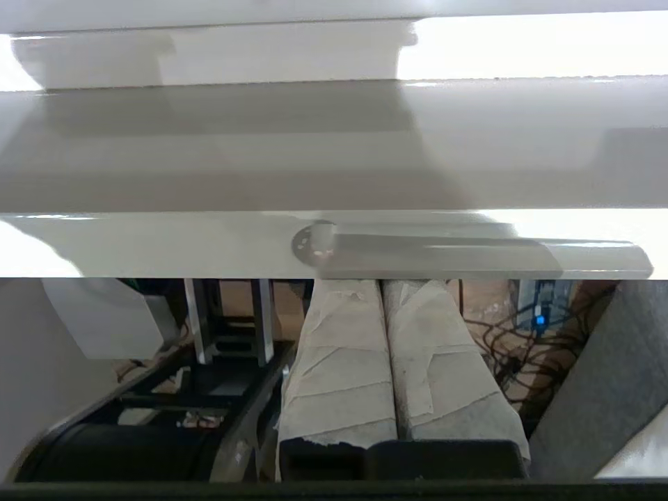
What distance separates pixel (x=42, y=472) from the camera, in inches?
13 inches, roughly.

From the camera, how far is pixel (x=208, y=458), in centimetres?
I'd say 34 centimetres.

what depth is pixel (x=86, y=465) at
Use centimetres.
Its depth is about 34 centimetres.

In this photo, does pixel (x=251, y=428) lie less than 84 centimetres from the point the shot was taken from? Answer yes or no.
yes

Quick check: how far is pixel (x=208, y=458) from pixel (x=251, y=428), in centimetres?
About 7 centimetres.

